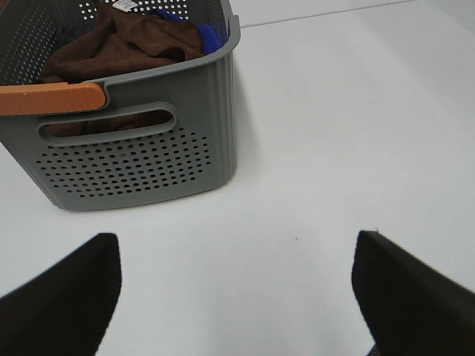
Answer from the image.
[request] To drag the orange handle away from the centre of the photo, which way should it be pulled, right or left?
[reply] left
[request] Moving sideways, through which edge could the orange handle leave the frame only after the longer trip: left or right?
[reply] right
